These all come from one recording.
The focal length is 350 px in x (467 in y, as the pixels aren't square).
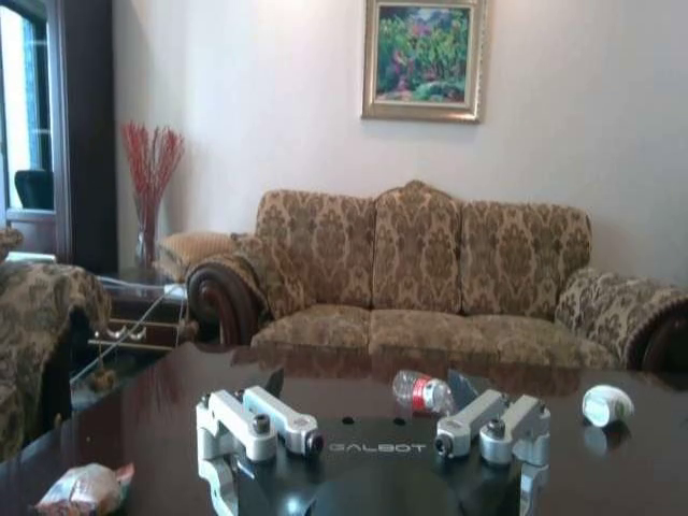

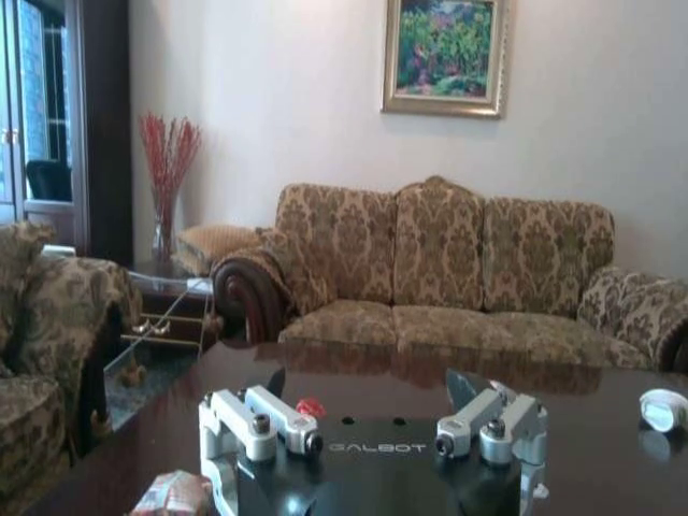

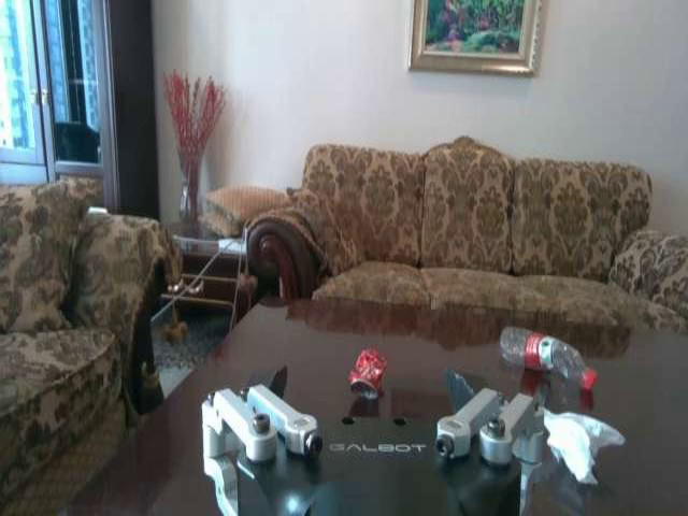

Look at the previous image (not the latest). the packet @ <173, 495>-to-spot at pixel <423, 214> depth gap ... 1.73 m
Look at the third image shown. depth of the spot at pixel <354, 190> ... 2.16 m
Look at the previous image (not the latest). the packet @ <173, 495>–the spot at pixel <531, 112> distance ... 2.60 m
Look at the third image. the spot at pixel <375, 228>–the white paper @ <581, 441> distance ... 1.67 m
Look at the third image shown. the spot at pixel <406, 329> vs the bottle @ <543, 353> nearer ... the bottle @ <543, 353>
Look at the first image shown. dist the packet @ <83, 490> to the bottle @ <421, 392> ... 0.61 m
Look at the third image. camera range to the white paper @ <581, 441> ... 0.51 m
